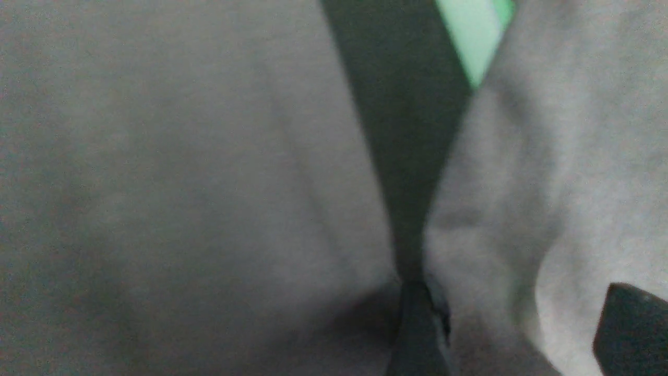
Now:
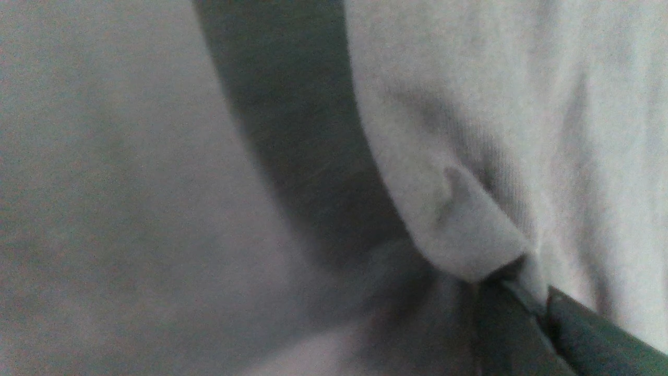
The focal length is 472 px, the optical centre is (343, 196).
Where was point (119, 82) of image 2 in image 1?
out of view
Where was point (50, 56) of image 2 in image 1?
out of view
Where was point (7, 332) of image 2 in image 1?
out of view
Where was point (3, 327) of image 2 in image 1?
out of view
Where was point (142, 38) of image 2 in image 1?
out of view
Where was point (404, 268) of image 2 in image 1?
out of view
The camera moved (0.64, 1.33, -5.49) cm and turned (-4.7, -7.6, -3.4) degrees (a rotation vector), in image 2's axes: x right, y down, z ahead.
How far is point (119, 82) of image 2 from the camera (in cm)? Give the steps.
Same point in image 1: out of view, so can't triangulate
Depth by eye ≈ 14.3 cm
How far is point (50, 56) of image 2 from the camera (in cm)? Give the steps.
Same point in image 1: out of view, so can't triangulate
Depth by eye ≈ 13.7 cm
